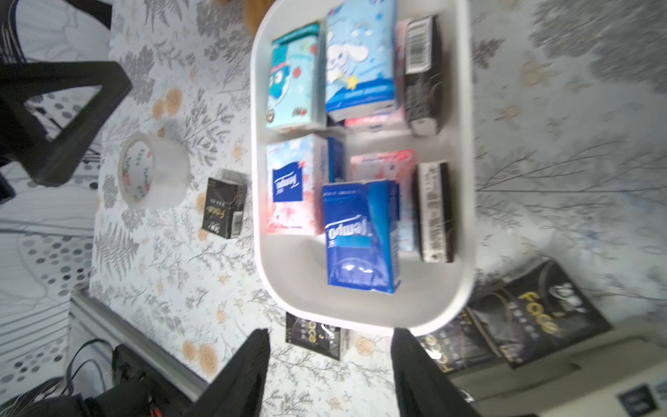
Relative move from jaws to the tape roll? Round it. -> The move is 0.23 metres to the left, 0.00 metres up and 0.23 metres forward.
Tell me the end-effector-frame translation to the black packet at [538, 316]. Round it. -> In the gripper frame, the offset from the fingertips to the black packet at [538, 316] is 0.14 metres to the right, 0.04 metres down and 0.05 metres forward.
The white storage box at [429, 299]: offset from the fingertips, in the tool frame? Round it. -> Measured from the fingertips in the gripper frame, the white storage box at [429, 299] lies 0.07 metres to the right, 0.03 metres down and 0.05 metres forward.
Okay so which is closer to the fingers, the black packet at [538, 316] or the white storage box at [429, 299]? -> Go with the white storage box.
